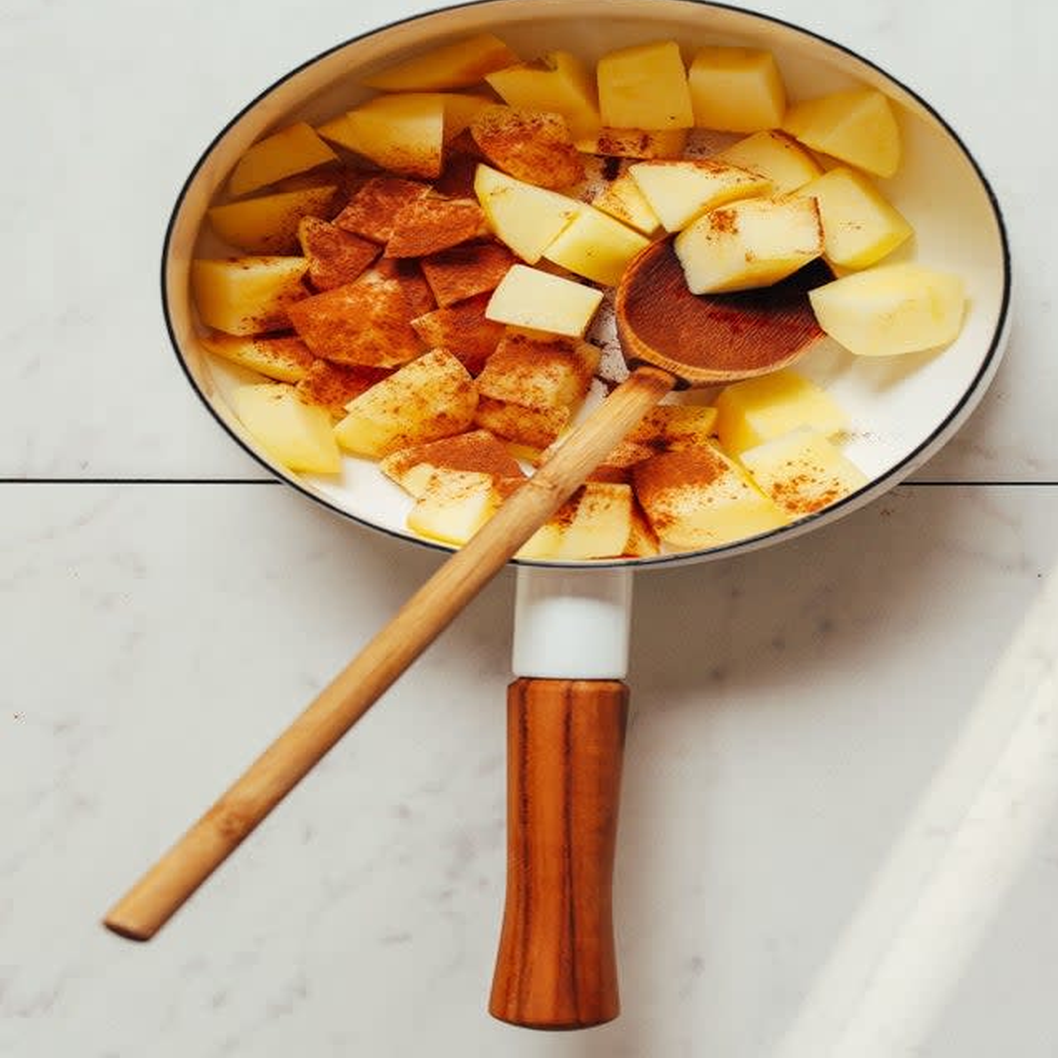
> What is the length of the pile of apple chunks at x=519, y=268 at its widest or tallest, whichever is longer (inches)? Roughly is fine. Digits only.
9
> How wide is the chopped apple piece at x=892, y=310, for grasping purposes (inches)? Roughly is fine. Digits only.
1
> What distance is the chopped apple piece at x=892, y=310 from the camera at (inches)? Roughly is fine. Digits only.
27
